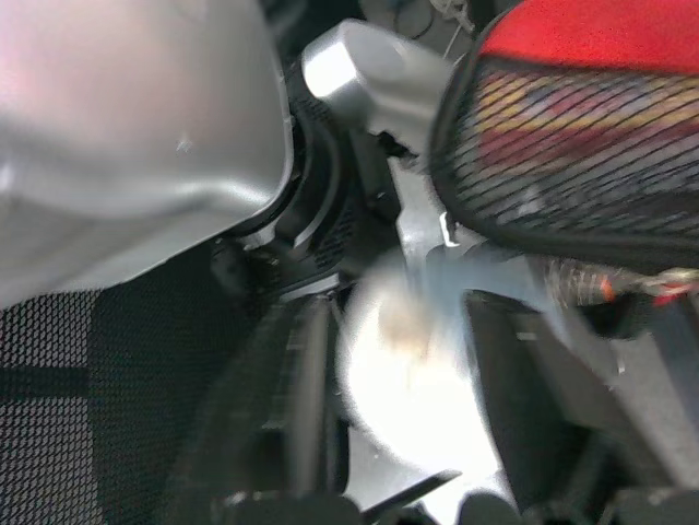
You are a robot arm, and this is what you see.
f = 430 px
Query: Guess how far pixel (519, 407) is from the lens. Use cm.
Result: 7.4
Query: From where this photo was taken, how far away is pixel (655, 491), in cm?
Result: 5.3
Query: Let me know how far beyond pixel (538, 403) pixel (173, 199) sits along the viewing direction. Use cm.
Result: 4.0
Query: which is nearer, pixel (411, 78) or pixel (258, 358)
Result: pixel (258, 358)
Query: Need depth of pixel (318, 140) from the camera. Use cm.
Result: 19.1
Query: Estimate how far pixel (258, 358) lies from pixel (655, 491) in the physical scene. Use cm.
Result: 5.9
